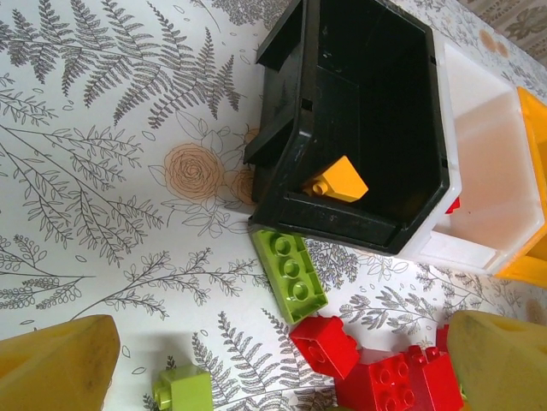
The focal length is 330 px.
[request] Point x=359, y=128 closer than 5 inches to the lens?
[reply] no
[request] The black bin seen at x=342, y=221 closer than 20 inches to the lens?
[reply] yes
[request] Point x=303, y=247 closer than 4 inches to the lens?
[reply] no
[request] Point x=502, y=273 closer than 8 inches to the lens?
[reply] no
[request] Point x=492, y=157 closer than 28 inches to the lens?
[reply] yes
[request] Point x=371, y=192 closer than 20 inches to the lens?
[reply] yes
